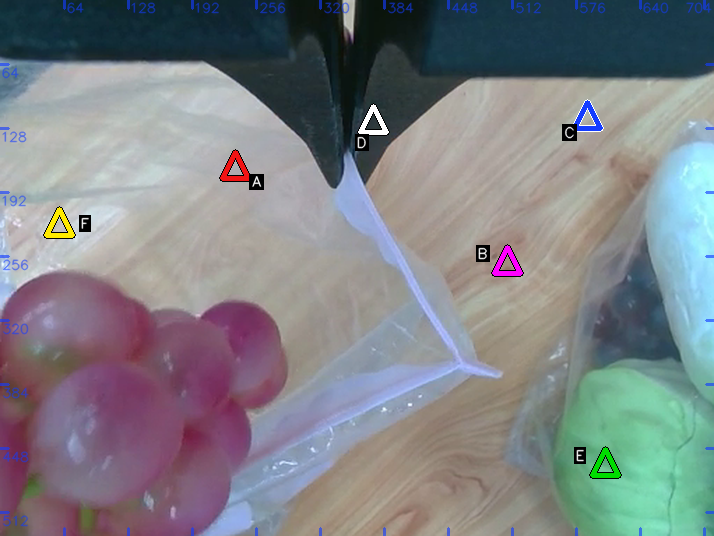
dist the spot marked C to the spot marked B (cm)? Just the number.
9.6
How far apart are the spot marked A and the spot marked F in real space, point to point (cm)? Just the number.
11.8
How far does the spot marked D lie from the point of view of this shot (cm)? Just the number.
9.5
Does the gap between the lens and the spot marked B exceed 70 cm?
No
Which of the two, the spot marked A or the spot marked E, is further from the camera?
spot marked A
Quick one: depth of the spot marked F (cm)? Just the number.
33.4
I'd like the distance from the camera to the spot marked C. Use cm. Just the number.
31.6
